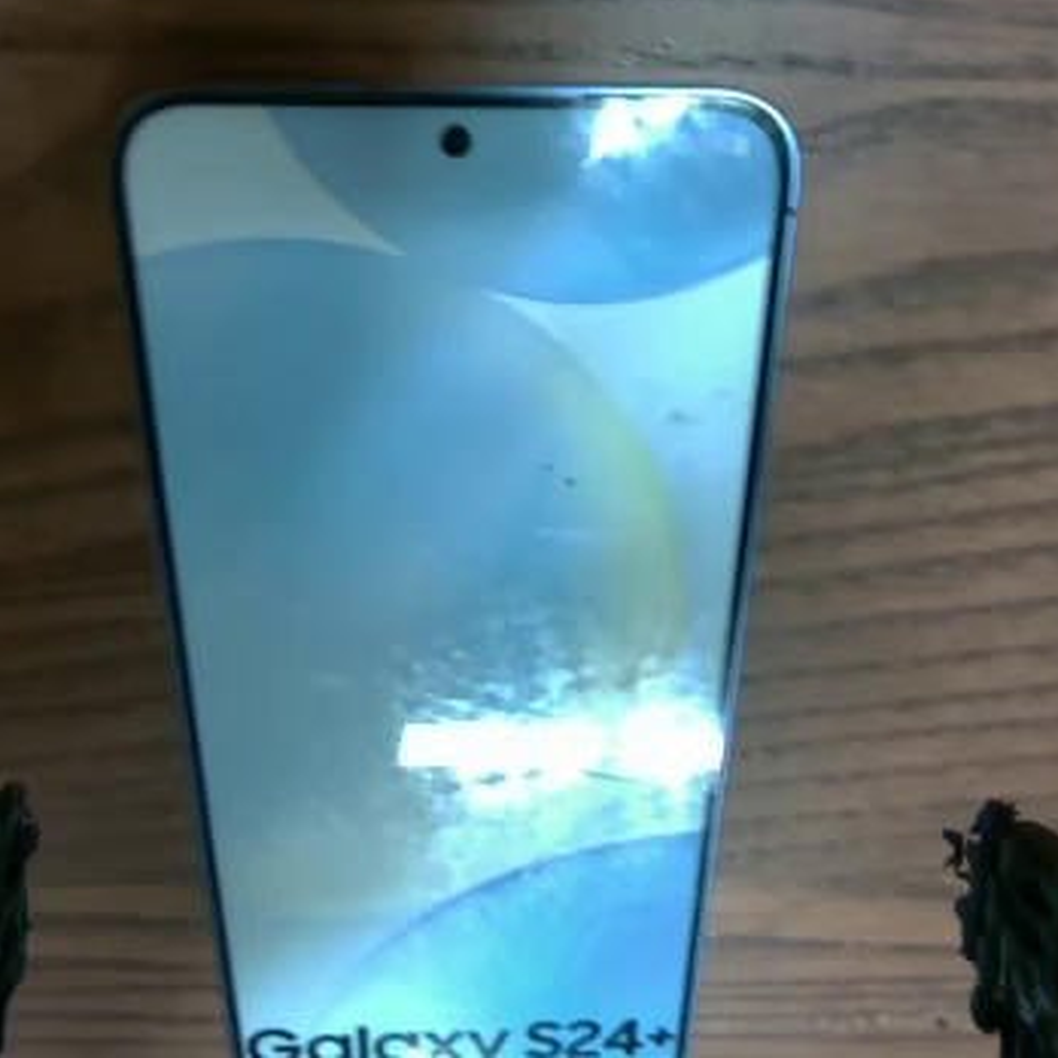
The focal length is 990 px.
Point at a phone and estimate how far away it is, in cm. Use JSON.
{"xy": [460, 278], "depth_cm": 11.3}
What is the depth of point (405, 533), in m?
0.125
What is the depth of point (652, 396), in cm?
12.1
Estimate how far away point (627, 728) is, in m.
0.140
